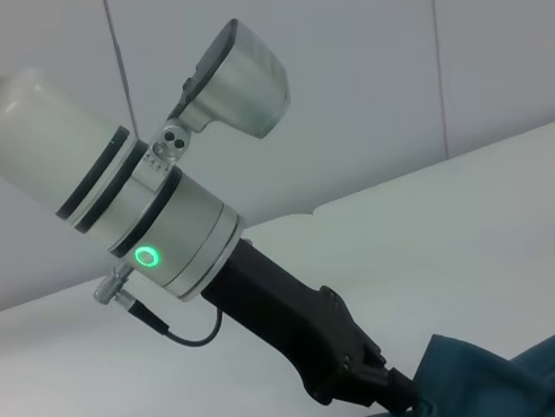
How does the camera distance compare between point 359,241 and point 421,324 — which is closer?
point 421,324

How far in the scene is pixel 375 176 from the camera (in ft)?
3.157

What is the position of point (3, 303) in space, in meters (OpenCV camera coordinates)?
(-0.275, 0.095, 0.786)

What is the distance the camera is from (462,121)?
3.285ft

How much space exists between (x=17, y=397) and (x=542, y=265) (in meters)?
0.440

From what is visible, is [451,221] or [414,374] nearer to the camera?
[414,374]

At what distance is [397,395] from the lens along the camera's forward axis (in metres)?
0.483

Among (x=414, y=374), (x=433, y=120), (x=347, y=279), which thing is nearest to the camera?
(x=414, y=374)

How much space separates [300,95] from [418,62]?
15.9 centimetres

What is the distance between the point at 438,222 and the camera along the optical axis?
0.806m

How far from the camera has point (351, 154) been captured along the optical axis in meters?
0.937

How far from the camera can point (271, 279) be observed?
45.6 centimetres

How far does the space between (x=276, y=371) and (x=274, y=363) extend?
0.014m

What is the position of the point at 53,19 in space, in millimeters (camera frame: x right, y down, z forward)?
(-211, -178, 746)

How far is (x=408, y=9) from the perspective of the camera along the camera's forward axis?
923mm

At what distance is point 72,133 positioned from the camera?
0.409 metres

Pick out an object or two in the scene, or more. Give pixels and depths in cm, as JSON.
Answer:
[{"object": "pale wall", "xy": [332, 36], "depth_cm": 88.6}]

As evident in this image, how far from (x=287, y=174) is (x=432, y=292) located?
0.937 feet
